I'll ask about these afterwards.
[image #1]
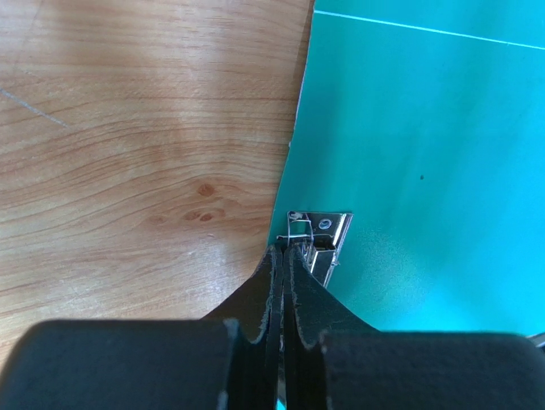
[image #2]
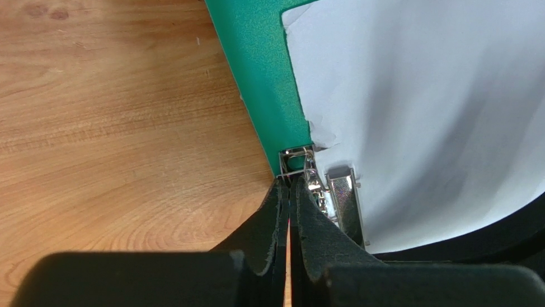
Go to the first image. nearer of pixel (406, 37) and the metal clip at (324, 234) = pixel (406, 37)
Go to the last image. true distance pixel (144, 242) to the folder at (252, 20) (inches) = 4.2
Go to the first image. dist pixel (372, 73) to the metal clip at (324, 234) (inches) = 2.6
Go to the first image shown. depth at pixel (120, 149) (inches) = 4.1
